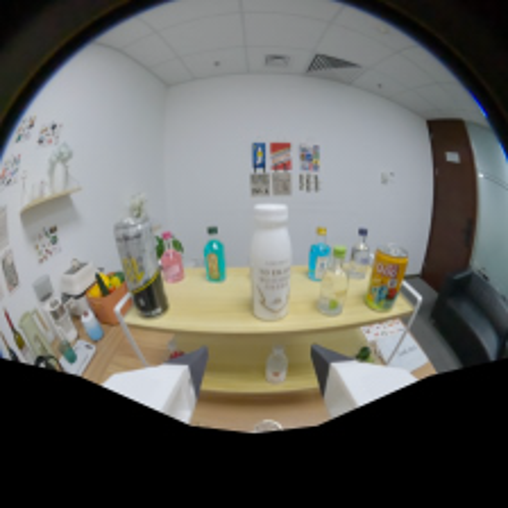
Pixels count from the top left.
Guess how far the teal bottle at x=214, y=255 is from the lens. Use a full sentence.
Looking through the camera, the teal bottle at x=214, y=255 is about 13.5 inches away.
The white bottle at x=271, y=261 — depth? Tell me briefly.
The depth of the white bottle at x=271, y=261 is 9.0 inches.
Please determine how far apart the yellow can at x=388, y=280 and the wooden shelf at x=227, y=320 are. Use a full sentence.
The distance of the yellow can from the wooden shelf is about 9.2 inches.
